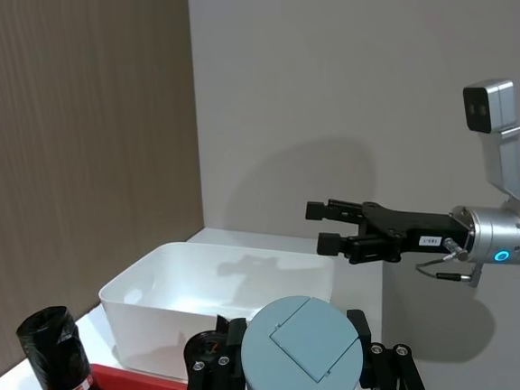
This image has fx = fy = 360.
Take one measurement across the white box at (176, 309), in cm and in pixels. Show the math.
Real size ~ 27.7 cm
Opposite edges: (115, 343), (283, 252)
Size in pixels = sqrt((283 - 115)**2 + (343 - 252)**2) = 191 px
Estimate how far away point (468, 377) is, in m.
0.947
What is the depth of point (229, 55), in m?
0.844
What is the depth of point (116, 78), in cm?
63.5
